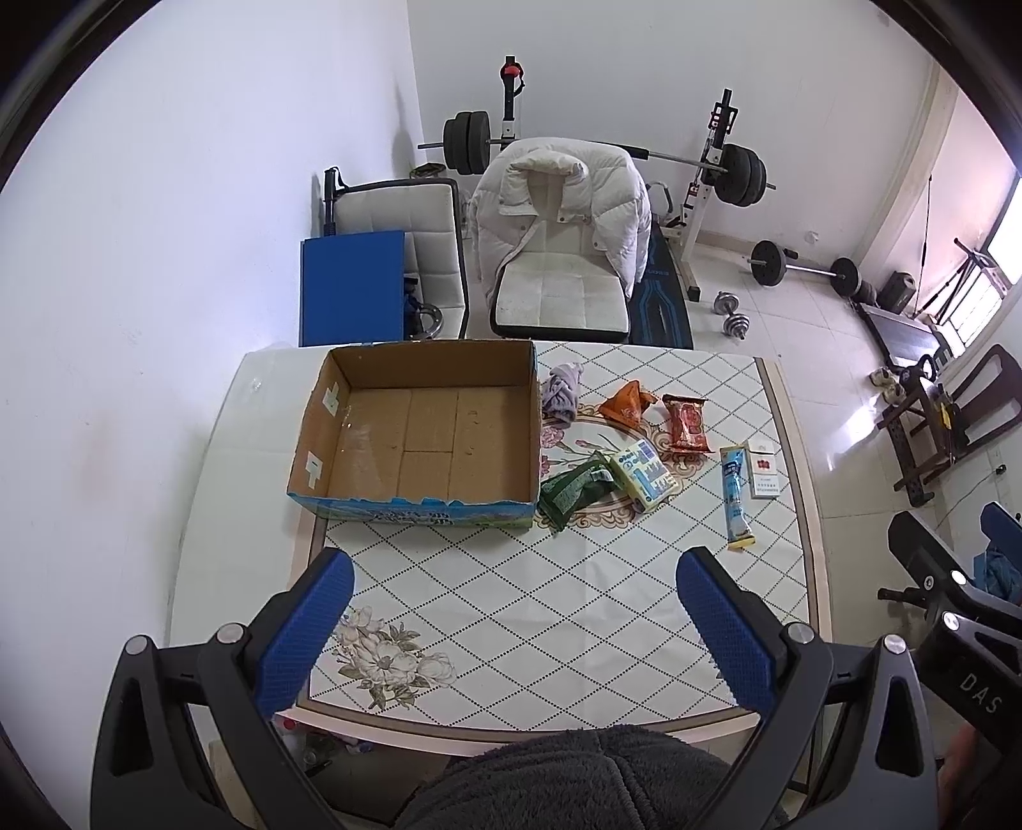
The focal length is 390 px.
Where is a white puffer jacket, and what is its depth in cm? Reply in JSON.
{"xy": [605, 188], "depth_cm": 104.0}
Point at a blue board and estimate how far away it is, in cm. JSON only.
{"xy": [352, 275], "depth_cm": 92.6}
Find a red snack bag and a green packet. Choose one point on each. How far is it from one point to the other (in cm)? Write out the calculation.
Red snack bag: at (686, 410), depth ≈ 60.1 cm
Green packet: at (583, 485), depth ≈ 53.4 cm
Gap in the image plane ≈ 21.8 cm
Depth gap = 60.1 - 53.4 = 6.7 cm
Distance = √(gap in the image plane² + depth gap²) = √(21.8² + 6.7²) = 22.8 cm
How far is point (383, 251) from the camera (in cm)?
92.5
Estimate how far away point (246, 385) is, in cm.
67.3
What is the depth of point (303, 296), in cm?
91.1
